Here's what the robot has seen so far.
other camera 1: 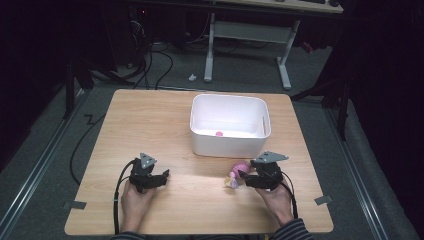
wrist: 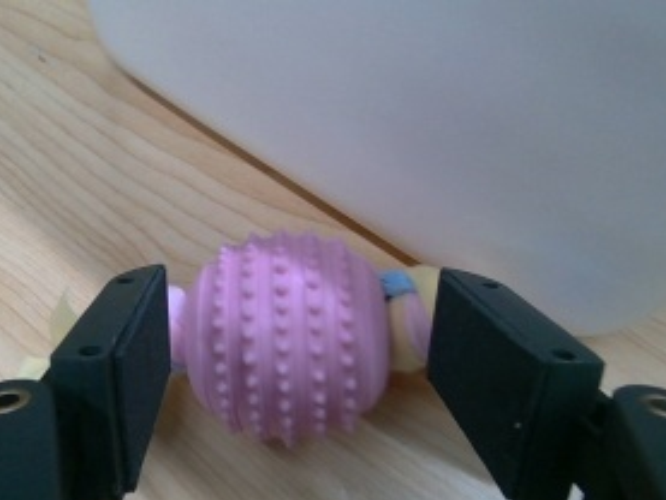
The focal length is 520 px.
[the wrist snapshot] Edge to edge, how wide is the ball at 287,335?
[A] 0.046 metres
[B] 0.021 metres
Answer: [A]
